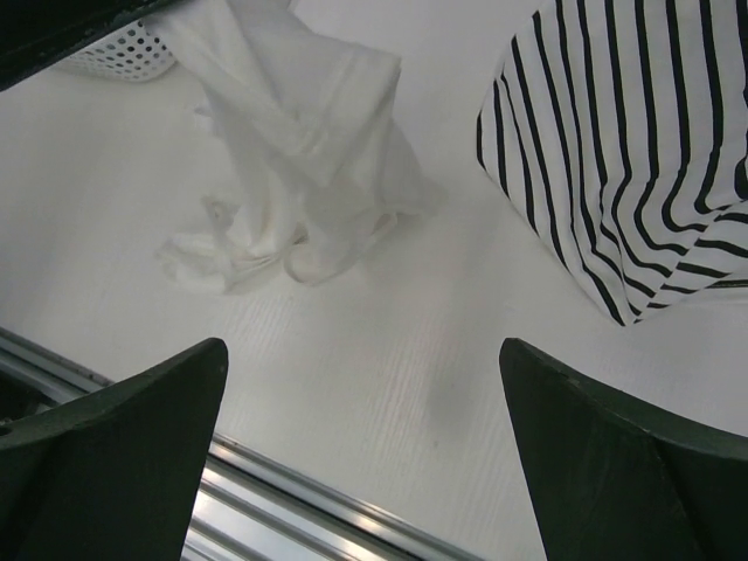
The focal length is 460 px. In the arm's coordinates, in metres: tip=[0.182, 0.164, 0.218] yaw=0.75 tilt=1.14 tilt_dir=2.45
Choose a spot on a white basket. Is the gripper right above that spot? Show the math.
White basket: pixel (131, 55)
Spot straight below the gripper: (437, 377)
Offset right in the picture ≈ -0.272 m
Offset up in the picture ≈ 0.298 m
Picture right, in the arm's axes = (cos(yaw), sin(yaw)) = (cos(0.75), sin(0.75)) = (0.732, 0.682)
Picture up, in the arm's axes = (-sin(yaw), cos(yaw)) = (-0.682, 0.732)
Move = offset right × picture right + offset up × picture up = -0.272 × (0.732, 0.682) + 0.298 × (-0.682, 0.732) = (-0.402, 0.033) m
New position = tip + move = (0.182, 0.164) + (-0.402, 0.033) = (-0.220, 0.197) m
Length of the move = √((-0.402)² + 0.033²) = 0.403 m
Lined up (within 0.02 m)? 0.403 ≥ 0.02, so no
